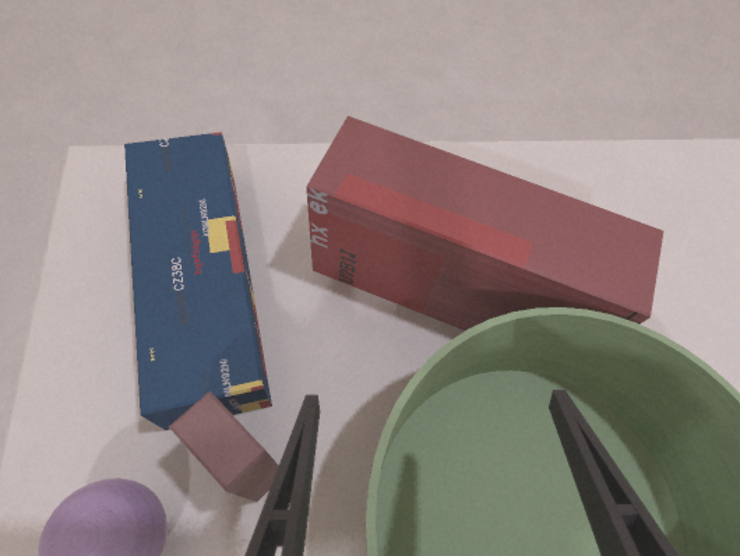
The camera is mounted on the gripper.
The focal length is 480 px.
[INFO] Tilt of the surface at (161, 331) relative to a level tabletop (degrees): 0
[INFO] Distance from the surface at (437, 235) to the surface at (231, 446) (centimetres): 8.1
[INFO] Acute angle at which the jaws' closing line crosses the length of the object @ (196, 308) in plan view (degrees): 76
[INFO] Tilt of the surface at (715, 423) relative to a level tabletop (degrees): 86
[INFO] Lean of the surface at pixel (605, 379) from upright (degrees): 4
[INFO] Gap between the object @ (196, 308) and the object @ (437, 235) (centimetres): 2.4
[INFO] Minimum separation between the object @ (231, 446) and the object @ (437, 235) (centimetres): 6.6
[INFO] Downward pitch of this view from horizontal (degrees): 62
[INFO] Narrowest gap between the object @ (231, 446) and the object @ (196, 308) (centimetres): 0.6
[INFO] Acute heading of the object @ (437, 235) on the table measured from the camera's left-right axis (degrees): 22
